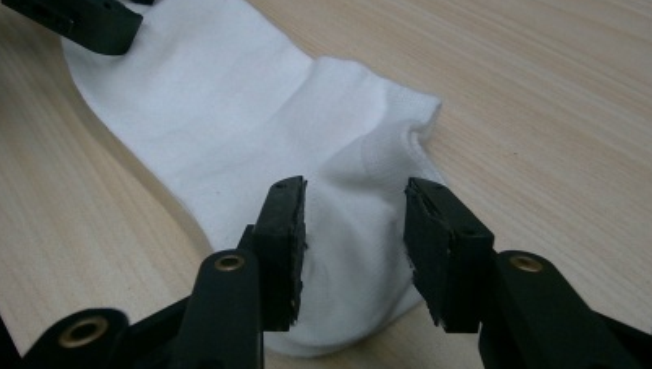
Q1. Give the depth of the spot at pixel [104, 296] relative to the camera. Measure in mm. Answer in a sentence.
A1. The spot at pixel [104, 296] has a depth from the camera of 114 millimeters.

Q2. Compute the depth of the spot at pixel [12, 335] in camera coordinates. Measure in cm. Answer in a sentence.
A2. The estimated depth of the spot at pixel [12, 335] from the camera is 11.0 centimeters.

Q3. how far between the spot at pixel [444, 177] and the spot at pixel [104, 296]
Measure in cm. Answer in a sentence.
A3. The estimated distance from the spot at pixel [104, 296] to the spot at pixel [444, 177] is 12.2 centimeters.

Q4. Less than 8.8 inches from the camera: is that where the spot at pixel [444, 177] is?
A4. Yes

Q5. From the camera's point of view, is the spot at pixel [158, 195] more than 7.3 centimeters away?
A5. Yes

